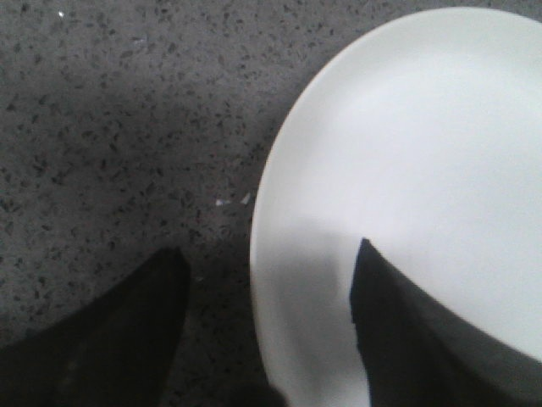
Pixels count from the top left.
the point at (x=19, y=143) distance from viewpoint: 13 cm
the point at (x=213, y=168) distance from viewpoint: 15 cm
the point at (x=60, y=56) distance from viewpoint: 14 cm
